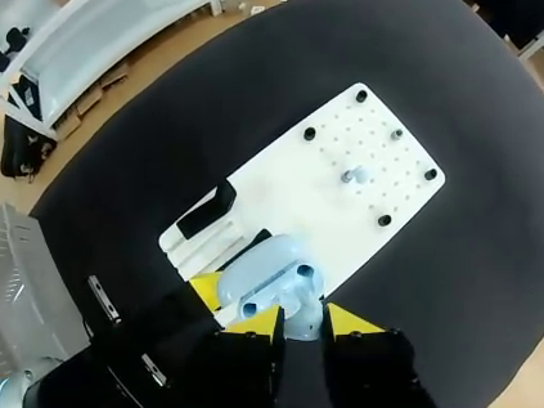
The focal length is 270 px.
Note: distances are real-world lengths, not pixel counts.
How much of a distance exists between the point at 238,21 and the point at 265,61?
1.195 metres

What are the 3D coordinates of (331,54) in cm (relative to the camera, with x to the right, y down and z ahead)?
(7.1, -19.6, 31.2)

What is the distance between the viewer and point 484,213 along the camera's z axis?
0.878 feet

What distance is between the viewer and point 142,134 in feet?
1.002

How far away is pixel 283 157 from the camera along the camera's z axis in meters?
0.284

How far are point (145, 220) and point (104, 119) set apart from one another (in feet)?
3.880

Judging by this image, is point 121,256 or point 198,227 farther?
point 121,256

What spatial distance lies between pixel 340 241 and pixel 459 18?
47.5cm

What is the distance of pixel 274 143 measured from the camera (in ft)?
0.943

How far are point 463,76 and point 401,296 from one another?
334 millimetres

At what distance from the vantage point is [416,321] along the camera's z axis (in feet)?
0.828

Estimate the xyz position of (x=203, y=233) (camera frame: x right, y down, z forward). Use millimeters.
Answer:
(-71, 30, 275)

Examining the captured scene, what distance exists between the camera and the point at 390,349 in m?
0.074

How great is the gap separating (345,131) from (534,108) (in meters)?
0.389

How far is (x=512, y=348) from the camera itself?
0.764ft

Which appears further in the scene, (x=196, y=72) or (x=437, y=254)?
(x=196, y=72)

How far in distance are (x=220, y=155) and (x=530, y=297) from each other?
47.2 cm

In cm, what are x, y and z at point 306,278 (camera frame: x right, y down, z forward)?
(1.4, 3.2, 11.4)

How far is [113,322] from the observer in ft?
0.431

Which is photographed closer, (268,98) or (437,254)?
(437,254)

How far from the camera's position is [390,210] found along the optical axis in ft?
0.886
